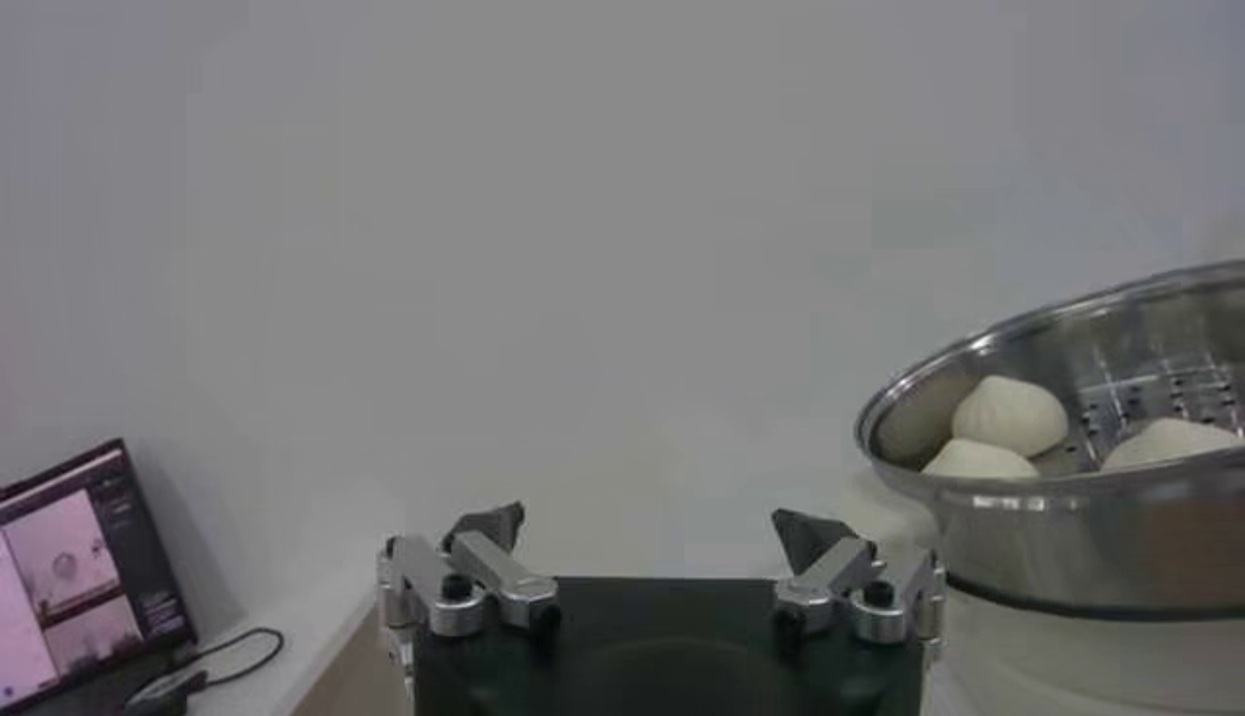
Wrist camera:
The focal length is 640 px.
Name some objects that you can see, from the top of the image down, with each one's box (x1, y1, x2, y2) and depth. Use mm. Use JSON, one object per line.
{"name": "metal steamer pot", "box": [856, 261, 1245, 621], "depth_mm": 277}
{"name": "white steamed bun", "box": [951, 376, 1068, 457], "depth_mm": 473}
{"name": "white steamed bun", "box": [1103, 418, 1245, 471], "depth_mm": 328}
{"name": "white steamed bun", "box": [922, 438, 1039, 479], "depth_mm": 413}
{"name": "black laptop", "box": [0, 440, 195, 716], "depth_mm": 728}

